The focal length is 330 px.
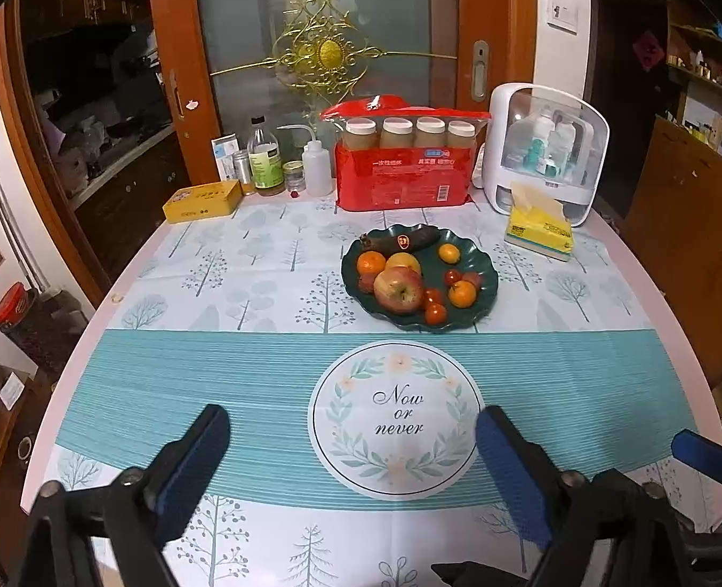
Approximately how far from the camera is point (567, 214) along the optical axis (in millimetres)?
626

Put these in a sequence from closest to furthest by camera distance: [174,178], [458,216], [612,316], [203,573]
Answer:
[203,573] < [612,316] < [458,216] < [174,178]

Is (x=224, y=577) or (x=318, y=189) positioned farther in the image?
(x=318, y=189)

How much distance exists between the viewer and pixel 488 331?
430 mm

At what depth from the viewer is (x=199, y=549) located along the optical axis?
0.226 m

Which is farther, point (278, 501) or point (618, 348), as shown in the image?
point (618, 348)

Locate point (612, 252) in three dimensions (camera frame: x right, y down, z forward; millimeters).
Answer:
(568, -106, 577)

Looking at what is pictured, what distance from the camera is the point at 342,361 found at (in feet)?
1.319

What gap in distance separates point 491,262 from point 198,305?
18.75 inches

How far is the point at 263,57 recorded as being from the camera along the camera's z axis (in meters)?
0.614

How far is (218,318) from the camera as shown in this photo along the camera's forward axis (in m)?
0.460

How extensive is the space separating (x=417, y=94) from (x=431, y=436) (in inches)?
29.61

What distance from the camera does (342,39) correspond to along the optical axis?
587 mm

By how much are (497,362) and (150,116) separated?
7.787ft

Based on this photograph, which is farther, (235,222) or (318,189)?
(318,189)

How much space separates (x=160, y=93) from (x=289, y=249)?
215.7 cm

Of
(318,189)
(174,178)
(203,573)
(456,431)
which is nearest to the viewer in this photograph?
(203,573)

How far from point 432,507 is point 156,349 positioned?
1.403ft

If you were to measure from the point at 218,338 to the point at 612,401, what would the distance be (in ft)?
1.849

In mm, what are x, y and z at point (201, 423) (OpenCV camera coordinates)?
(-50, 40, 89)

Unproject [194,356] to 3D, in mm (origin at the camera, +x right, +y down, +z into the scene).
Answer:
(-230, 85, 408)

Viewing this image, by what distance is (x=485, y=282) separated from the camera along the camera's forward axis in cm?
47.9

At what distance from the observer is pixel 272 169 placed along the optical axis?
70.2 centimetres
